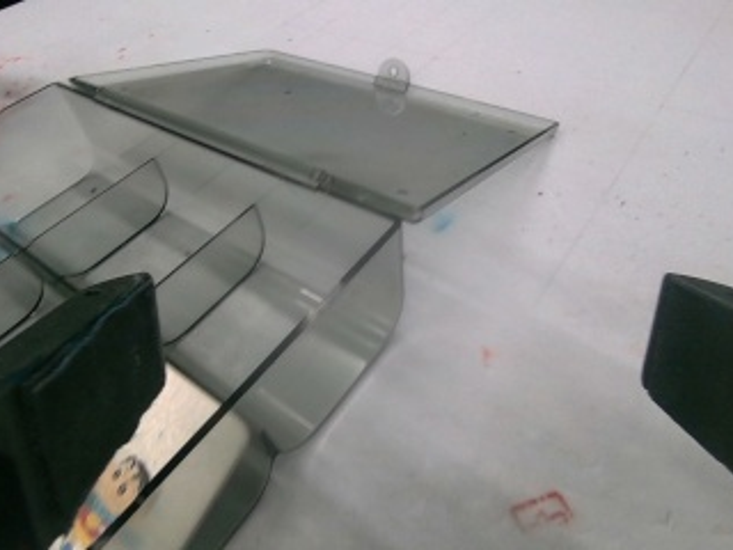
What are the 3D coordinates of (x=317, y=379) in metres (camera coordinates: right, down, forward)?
(-0.015, 0.032, 0.154)

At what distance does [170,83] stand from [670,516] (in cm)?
31.5

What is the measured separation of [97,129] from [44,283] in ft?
0.244

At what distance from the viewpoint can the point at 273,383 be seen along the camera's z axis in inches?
6.07

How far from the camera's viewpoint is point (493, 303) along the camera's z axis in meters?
0.166

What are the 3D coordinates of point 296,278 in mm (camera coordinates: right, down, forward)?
(-25, 1, 182)

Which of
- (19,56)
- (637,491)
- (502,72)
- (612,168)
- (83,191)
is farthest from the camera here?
(19,56)

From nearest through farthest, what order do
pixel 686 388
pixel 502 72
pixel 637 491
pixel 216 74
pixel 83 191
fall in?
pixel 686 388 < pixel 637 491 < pixel 83 191 < pixel 502 72 < pixel 216 74

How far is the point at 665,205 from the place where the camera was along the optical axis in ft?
0.619

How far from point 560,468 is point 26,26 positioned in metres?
0.482

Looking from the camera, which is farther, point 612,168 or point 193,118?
point 193,118

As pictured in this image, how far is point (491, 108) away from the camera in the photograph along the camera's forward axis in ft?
0.802

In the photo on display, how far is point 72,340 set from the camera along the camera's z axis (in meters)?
0.066

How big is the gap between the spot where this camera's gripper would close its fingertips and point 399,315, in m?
0.055

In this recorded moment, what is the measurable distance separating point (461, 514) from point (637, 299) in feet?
0.297

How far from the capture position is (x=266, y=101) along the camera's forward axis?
0.891 ft

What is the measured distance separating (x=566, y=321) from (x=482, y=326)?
2.6cm

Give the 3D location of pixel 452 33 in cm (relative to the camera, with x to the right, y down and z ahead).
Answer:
(5.3, -14.8, 30.5)

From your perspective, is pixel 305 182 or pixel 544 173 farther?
pixel 544 173

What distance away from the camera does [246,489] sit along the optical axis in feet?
0.437

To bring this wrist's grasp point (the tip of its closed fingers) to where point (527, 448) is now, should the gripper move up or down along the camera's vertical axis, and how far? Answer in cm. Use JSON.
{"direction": "down", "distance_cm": 4.0}

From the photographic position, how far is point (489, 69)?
0.269 meters

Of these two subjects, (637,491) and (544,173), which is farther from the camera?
(544,173)

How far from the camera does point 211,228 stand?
0.205 meters

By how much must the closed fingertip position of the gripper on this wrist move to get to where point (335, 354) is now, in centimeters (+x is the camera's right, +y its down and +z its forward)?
(-1.7, 1.9, 4.7)

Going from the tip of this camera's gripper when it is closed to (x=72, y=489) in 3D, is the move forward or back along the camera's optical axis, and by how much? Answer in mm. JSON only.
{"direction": "back", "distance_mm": 50}

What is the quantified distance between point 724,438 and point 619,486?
0.205 ft
